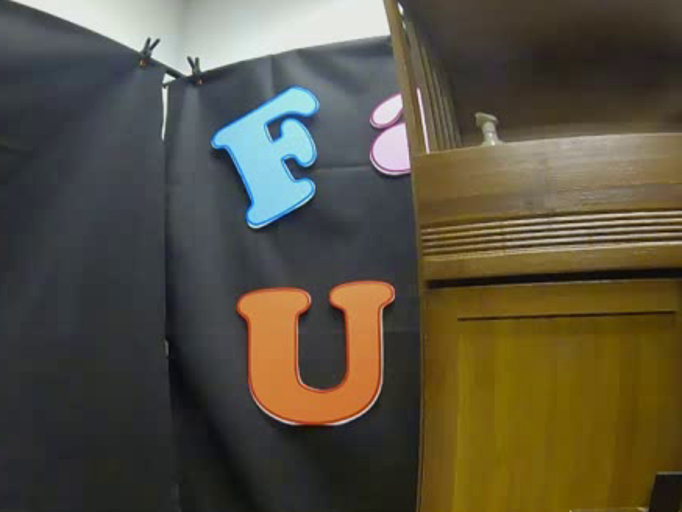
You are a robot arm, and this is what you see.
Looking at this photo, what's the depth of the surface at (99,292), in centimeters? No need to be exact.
about 80 centimeters
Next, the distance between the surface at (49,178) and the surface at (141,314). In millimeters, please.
about 338 millimeters
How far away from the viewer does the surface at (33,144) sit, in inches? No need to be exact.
about 30 inches
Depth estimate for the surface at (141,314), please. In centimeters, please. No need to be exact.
about 87 centimeters
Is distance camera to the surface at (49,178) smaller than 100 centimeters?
yep
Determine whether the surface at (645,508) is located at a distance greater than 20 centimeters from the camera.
yep
